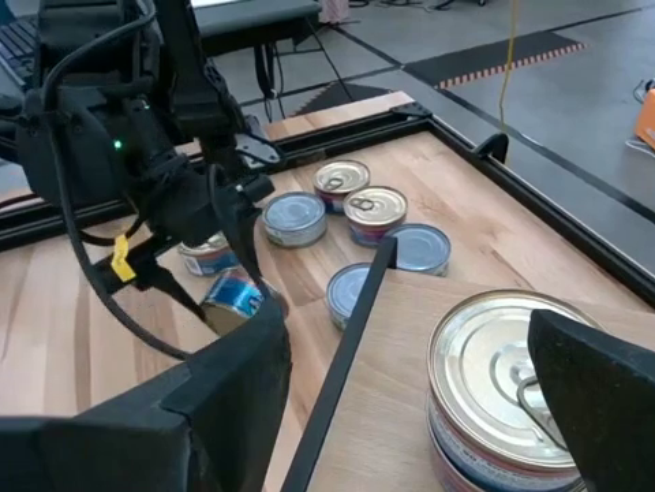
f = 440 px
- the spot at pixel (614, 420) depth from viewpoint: 2.8 in
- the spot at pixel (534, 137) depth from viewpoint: 94.8 in
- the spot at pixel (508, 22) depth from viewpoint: 155.4 in
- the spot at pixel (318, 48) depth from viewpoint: 149.6 in
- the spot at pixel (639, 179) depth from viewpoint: 79.9 in
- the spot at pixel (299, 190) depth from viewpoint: 27.4 in
